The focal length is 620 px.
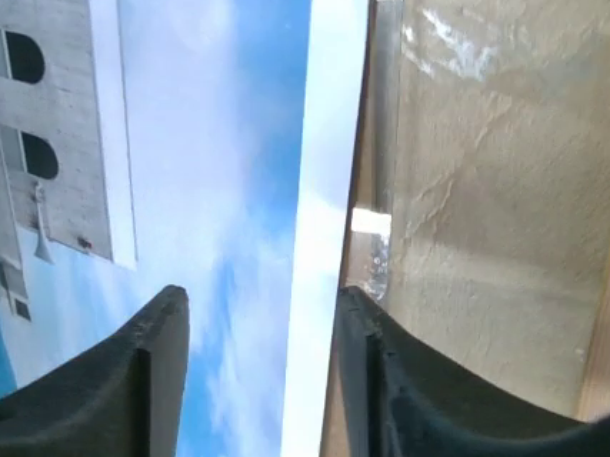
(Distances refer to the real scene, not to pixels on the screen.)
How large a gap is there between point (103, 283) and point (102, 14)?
9.8cm

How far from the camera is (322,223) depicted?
0.170m

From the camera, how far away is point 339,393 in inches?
7.56

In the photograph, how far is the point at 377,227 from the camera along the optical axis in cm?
16.4

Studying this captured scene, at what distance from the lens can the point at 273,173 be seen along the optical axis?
17.0 cm

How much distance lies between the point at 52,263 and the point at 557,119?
188mm

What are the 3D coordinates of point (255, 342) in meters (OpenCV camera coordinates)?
(-0.017, 0.037, 0.200)

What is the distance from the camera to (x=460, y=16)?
0.135m

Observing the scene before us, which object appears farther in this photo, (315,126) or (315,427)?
(315,427)

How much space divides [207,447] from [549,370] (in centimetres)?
13.4

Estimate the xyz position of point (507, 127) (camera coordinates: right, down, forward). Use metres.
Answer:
(0.045, -0.022, 0.140)

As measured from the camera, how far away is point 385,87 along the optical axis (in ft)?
0.485

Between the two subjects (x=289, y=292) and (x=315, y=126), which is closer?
(x=315, y=126)

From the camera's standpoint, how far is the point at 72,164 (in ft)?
0.684

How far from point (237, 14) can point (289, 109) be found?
2.7cm

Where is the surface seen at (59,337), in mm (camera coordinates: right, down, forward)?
(-105, 47, 259)

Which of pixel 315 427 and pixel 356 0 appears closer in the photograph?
pixel 356 0

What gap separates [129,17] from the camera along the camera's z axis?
172mm

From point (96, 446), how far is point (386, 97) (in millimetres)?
108

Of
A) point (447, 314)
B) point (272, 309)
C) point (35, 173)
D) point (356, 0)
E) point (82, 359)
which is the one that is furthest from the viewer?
point (35, 173)

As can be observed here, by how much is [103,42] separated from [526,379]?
0.151 m

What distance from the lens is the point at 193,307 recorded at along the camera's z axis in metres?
0.207

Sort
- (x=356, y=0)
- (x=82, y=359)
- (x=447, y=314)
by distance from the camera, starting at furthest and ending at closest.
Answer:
(x=447, y=314), (x=356, y=0), (x=82, y=359)
